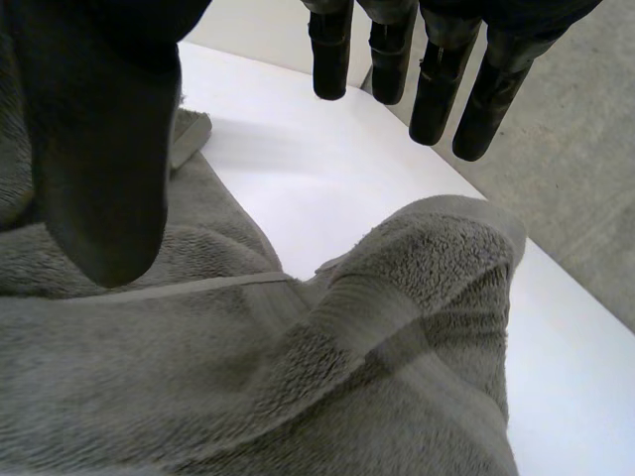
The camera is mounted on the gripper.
Where along the depth axis is pixel (x=333, y=201), counting from the camera (millimeters)? 440 mm
Give me the range from the camera to pixel (x=303, y=99). (Unit: millimeters) 675 mm
Give me the range from the camera to pixel (x=286, y=19). (Unit: millimeters) 713 mm
Compared with pixel (x=245, y=80), is pixel (x=520, y=292) closer to the camera? (Y/N) Y
